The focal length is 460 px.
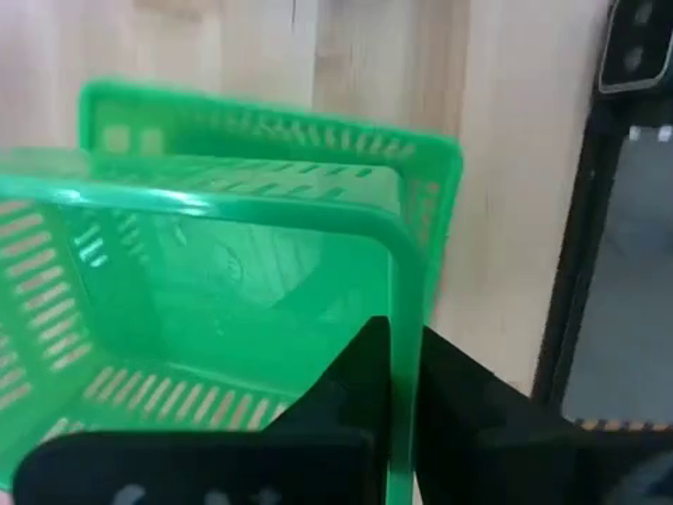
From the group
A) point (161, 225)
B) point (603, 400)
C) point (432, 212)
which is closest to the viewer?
point (161, 225)

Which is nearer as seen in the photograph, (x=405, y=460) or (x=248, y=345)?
(x=405, y=460)

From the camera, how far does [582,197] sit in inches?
9.27

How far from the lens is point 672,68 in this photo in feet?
0.561

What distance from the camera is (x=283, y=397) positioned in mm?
168

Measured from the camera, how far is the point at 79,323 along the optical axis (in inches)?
6.83

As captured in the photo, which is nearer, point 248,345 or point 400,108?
point 248,345

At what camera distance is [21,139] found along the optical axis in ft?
0.778

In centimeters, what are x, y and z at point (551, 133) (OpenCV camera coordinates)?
(11.1, -6.1, 22.9)

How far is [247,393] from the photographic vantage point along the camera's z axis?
0.170 metres

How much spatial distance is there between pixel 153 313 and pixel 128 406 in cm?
3.5

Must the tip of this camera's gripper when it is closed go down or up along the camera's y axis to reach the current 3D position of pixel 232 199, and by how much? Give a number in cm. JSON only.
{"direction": "up", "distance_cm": 2.9}

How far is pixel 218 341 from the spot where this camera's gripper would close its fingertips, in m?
0.082

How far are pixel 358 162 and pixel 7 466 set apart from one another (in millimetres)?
160

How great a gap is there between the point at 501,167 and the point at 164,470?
230 mm

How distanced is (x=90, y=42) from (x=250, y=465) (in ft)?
0.824

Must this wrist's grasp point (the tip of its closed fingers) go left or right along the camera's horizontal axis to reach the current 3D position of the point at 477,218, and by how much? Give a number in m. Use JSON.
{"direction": "right", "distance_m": 0.061}

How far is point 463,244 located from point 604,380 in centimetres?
12.2

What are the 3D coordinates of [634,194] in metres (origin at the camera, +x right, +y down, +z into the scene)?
(0.158, -0.031, 0.234)

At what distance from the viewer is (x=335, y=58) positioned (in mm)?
224

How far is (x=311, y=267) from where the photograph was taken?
14.2 cm

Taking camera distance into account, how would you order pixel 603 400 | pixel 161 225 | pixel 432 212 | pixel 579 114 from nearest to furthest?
1. pixel 161 225
2. pixel 432 212
3. pixel 579 114
4. pixel 603 400

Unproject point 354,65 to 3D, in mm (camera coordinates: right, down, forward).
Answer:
(9, -92, 225)

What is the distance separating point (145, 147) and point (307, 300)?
95 mm

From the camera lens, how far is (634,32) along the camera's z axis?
191mm

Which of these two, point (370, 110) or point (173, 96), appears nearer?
point (173, 96)

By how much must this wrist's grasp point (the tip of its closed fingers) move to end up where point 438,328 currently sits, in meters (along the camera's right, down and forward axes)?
(0.044, 0.023, 0.147)
